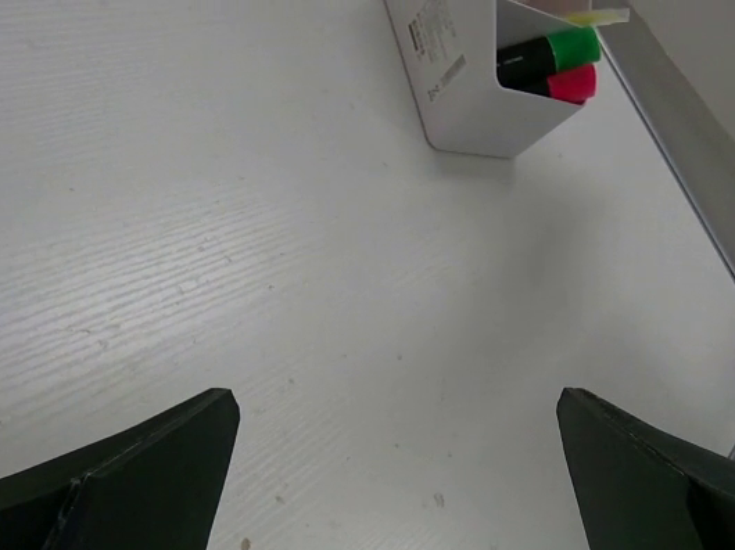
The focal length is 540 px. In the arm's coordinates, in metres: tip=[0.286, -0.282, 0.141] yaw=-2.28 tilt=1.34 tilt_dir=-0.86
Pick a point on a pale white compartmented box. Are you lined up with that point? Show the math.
Pale white compartmented box: pixel (448, 38)
Where the gripper would land, going straight down: (252, 469)
Offset right in the image ≈ 0.078 m
Offset up in the image ≈ 0.276 m
Image right, in the arm's axes = (cos(yaw), sin(yaw)) = (cos(-2.28), sin(-2.28)) = (-0.651, -0.759)
Image up, in the arm's axes = (-sin(yaw), cos(yaw)) = (0.759, -0.651)
Move = offset right × image right + offset up × image up = 0.078 × (-0.651, -0.759) + 0.276 × (0.759, -0.651) = (0.159, -0.239) m
Goal = tip + move = (0.286, -0.282) + (0.159, -0.239) = (0.445, -0.521) m
Length of the move = √(0.159² + (-0.239)²) = 0.287 m
Lined up (within 0.02 m)? 0.287 ≥ 0.02, so no
